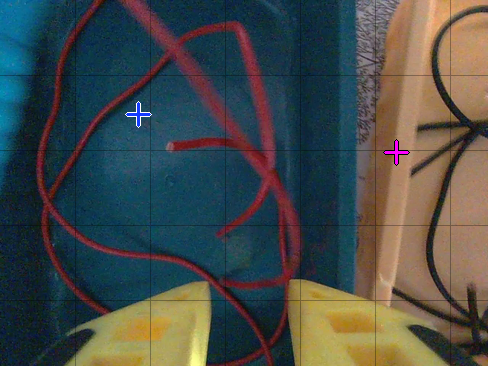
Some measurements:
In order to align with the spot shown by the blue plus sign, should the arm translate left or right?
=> Left.
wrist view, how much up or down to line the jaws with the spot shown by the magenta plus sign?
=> Up: 4 centimetres.
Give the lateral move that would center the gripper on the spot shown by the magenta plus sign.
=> Right: 5 centimetres.
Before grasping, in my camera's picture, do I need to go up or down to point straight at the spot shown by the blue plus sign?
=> Up.
